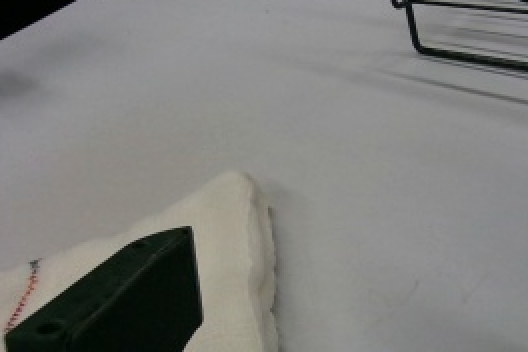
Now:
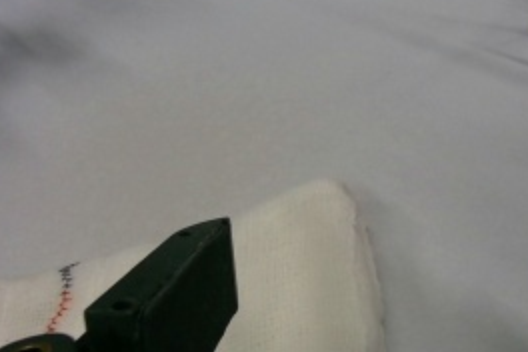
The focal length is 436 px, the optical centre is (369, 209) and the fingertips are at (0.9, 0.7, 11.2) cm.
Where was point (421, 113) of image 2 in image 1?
[320, 122]
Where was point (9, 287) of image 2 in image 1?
out of view
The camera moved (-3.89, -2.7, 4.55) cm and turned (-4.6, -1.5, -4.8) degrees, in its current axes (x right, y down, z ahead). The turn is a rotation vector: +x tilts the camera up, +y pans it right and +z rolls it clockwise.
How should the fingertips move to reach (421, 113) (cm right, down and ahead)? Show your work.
Match in image 1: (320, 122)
Lens distortion: small
Corrected for the turn = (320, 122) rotated by (4.6, 1.5, 4.8) degrees = (340, 82)
Parallax in x = 340 - 421 = -81 px
Pixels from centre = 340 - 369 = -29 px
Depth = (focal length · move right - pixels from centre · move ahead) / parallax = (436 · (-3.89) - (-29) · 4.55) / (-81) = (-1696.04 - (-131.95)) / (-81) = -1564.09 / (-81) = 19.3 cm
Right of the camera = (x - centre x) · depth / focal length = (421 - 369) · 19.3 / 436 = 2.3 cm
Down from the camera = (y - centre y) · depth / focal length = (113 - 209) · 19.3 / 436 = -4.2 cm
From the fingertips = (right, down, depth) - fingertips = (2.3, -4.2, 19.3) - (0.9, 0.7, 11.2) = (1.4, -4.9, 8.1) cm
Between the fingers? no
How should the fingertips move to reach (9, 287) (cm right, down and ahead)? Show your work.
Match in image 1: out of view, so can't triangulate
Estimated depth ≈ 15.3 cm
Right of the camera ≈ -12.8 cm
Down from the camera ≈ 2.8 cm
From the fingertips = (right, down, depth) - fingertips = (-12.8, 2.8, 15.3) - (0.9, 0.7, 11.2) = (-13.7, 2.1, 4.1) cm
Between the fingers? no
